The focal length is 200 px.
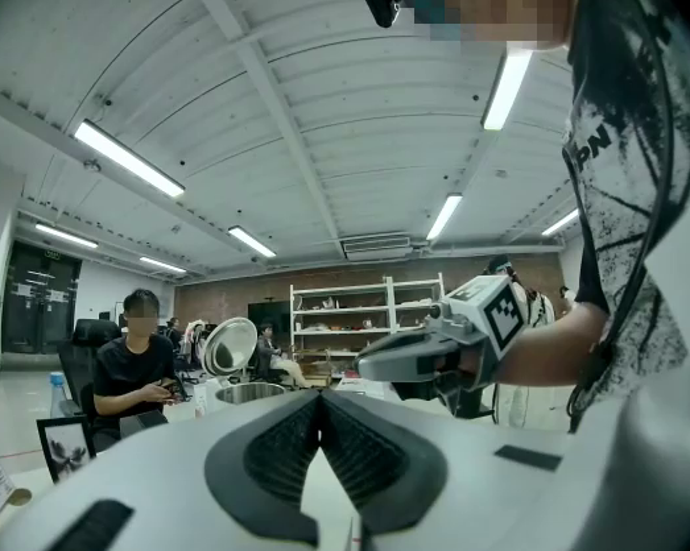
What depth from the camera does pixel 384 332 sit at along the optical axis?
381.7 centimetres

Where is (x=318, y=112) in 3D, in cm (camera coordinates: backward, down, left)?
(-154.2, -148.4, 19.7)

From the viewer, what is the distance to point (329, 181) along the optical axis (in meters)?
2.461

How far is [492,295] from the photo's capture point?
7.13 inches

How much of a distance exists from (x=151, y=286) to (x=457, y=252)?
787.8 cm

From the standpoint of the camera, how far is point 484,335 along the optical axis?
17.3 cm

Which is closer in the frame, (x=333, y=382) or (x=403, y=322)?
(x=333, y=382)

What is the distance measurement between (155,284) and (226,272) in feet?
7.701

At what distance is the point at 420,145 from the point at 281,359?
3546mm

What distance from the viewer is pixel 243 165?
77.78 inches

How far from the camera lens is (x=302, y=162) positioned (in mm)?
1865

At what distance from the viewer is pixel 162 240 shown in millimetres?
3101

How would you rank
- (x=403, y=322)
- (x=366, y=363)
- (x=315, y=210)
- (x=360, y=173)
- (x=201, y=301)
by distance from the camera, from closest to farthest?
(x=366, y=363)
(x=360, y=173)
(x=315, y=210)
(x=403, y=322)
(x=201, y=301)

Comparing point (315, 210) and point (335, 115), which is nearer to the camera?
point (335, 115)

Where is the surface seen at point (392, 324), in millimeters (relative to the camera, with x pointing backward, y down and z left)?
(-3651, 918, -903)

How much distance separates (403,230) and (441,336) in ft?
12.942

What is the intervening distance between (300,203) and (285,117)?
152.0 cm

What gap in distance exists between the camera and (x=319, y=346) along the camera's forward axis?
4.053 m

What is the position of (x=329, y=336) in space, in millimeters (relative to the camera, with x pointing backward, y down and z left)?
(-4075, 1302, 323)

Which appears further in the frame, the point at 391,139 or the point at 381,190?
the point at 381,190

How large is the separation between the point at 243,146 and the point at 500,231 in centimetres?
506.9

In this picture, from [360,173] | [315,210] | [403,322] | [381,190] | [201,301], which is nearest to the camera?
[360,173]

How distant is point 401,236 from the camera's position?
3893 mm
